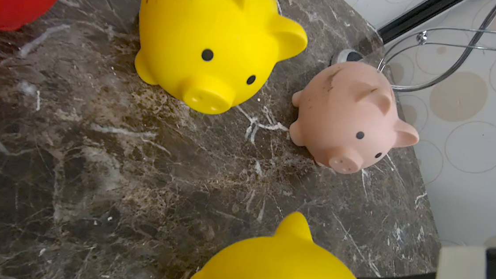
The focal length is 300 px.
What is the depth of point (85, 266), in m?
0.175
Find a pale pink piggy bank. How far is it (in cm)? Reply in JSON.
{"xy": [349, 127], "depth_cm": 29.3}
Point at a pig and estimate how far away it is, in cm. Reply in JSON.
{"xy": [216, 33], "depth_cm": 17.8}
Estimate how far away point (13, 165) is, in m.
0.165
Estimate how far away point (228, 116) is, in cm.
29.0
